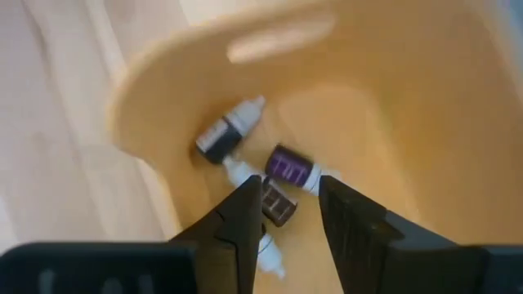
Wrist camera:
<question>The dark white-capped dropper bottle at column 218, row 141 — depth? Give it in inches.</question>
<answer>Around 5.9 in</answer>
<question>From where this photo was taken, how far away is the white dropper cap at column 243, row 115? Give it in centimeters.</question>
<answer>Around 15.2 cm</answer>
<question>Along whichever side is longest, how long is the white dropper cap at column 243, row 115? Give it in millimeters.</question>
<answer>Around 24 mm</answer>
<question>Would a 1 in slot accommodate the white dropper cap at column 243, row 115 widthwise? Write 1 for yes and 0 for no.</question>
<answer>1</answer>
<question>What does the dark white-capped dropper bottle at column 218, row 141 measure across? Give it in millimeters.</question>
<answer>Around 16 mm</answer>
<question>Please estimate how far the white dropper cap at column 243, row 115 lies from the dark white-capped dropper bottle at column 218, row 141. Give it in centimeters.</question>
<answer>Around 2.1 cm</answer>
